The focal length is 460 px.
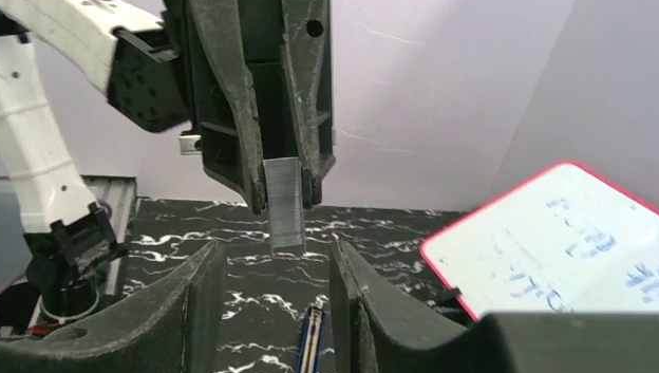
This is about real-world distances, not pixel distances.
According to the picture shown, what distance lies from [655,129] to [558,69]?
220 mm

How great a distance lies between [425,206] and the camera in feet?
3.293

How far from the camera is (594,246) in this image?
2.160 feet

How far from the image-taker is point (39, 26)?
35.2 centimetres

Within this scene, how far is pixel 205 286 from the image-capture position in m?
0.111

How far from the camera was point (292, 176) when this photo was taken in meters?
0.162

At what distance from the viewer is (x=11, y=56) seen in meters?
0.419

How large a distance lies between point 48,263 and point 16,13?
0.833 ft

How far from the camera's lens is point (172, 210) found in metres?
0.776

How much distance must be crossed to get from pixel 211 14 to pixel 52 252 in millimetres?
391

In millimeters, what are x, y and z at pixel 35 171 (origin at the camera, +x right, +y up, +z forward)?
(-296, 15, 439)

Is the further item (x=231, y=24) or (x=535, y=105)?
(x=535, y=105)

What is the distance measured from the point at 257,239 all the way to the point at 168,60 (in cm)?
49.7

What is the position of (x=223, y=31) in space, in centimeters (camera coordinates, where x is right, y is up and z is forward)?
(-4.5, 6.5, 19.0)

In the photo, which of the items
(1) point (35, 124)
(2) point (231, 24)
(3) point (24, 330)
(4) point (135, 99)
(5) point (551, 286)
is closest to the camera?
(2) point (231, 24)

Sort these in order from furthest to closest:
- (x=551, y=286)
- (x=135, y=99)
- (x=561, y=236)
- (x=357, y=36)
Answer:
(x=357, y=36)
(x=561, y=236)
(x=551, y=286)
(x=135, y=99)

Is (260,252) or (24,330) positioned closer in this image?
(24,330)

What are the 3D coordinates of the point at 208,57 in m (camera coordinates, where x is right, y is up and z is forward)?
(-0.050, 0.053, 0.188)

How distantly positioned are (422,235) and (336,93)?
12.25 inches

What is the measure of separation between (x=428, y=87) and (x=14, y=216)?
73.3 centimetres

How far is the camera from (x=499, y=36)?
2.758ft

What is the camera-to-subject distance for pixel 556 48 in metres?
0.877

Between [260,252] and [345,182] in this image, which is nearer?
[260,252]
